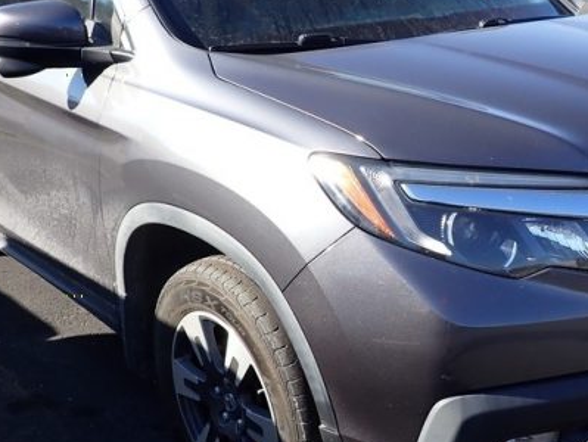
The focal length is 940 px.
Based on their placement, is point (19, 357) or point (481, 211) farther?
point (19, 357)

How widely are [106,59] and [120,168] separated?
36cm

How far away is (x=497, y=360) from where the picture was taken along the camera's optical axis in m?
2.08

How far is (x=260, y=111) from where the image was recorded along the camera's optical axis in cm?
249

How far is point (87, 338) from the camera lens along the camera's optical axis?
4.36m

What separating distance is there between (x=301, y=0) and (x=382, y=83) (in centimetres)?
73

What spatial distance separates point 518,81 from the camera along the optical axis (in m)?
2.59

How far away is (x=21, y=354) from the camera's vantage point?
4.22 m

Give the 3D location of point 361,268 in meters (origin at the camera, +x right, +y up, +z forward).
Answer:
(0.16, -0.11, 2.15)

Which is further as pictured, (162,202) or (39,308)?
(39,308)

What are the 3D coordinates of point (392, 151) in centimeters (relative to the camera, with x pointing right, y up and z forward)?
(24, 17, 223)

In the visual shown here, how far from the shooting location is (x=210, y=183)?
2.56 metres

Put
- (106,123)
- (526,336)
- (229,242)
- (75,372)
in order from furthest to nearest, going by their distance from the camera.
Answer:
(75,372) > (106,123) > (229,242) > (526,336)

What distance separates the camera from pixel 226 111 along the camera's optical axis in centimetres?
257

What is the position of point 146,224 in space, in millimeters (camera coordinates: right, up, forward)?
(-447, -11, 2909)

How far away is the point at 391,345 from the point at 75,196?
5.13 feet

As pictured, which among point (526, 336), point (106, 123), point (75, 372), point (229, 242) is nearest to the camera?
point (526, 336)

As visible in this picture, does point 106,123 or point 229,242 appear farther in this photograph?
point 106,123

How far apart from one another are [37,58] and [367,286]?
150cm

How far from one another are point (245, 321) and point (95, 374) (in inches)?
67.3

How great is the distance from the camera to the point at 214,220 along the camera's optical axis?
255 cm

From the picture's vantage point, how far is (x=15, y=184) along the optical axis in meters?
3.75

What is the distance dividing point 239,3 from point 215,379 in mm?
1197
